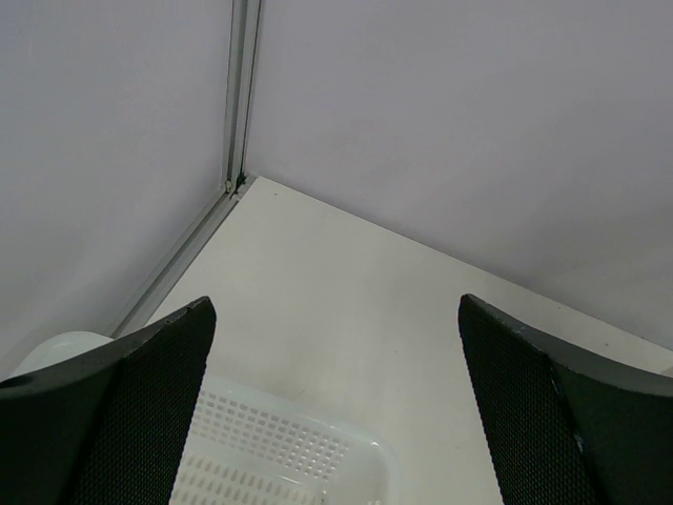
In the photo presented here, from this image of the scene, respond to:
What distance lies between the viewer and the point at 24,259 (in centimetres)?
34.4

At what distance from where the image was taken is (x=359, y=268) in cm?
65.5

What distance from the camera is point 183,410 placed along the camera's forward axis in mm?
121

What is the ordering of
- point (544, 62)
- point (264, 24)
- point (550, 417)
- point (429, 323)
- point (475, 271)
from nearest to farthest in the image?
1. point (550, 417)
2. point (544, 62)
3. point (264, 24)
4. point (429, 323)
5. point (475, 271)

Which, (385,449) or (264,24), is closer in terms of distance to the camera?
(385,449)

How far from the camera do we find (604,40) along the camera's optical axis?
45.5 centimetres

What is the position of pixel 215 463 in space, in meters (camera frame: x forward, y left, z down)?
(0.433, 0.133, 0.220)

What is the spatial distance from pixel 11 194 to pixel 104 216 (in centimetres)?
12.9

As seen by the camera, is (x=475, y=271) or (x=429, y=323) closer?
(x=429, y=323)

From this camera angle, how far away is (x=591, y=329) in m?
0.71

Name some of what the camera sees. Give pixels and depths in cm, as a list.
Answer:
- thin metal strip [179, 263]: 60.1 cm
- silver metal post [240, 95]: 61.4 cm

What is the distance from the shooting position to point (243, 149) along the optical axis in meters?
0.70

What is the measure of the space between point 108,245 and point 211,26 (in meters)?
0.29

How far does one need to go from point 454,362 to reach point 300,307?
0.24 m

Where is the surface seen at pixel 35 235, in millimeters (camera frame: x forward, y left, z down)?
(345, 259, -18)

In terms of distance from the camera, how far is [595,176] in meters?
0.56

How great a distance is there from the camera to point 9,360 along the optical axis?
0.38m
